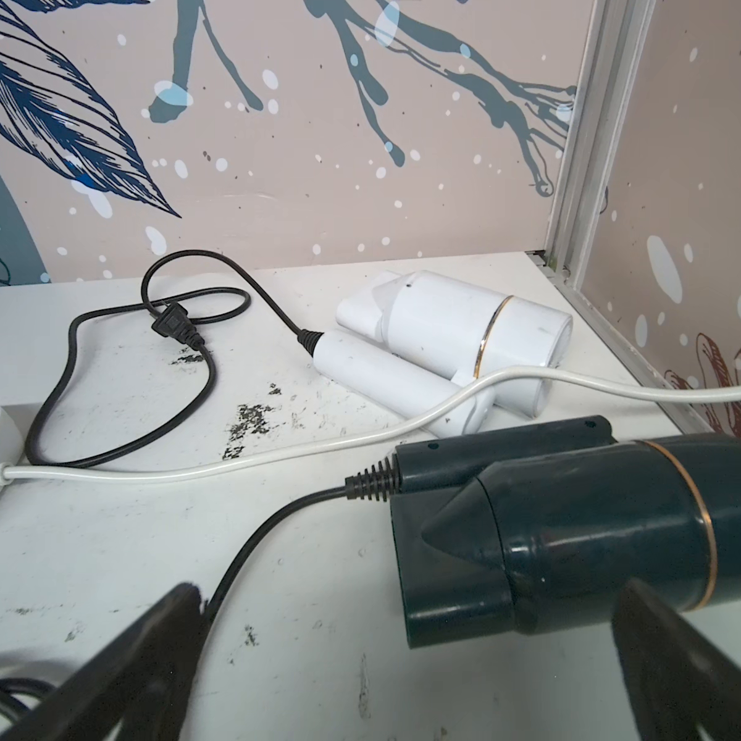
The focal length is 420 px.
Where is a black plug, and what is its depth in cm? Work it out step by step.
Pixel: (171, 325)
Endpoints: (161, 313), (201, 346)
Size in the image = √((201 − 161)² + (346 − 313)²) = 52 px
Real size ≈ 4.3 cm
Depth = focal length × real size ÷ size in the image = 420 × 4.3 ÷ 52 = 34.7 cm
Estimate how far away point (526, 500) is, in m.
0.168
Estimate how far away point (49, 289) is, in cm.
40.0
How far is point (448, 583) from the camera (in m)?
0.152
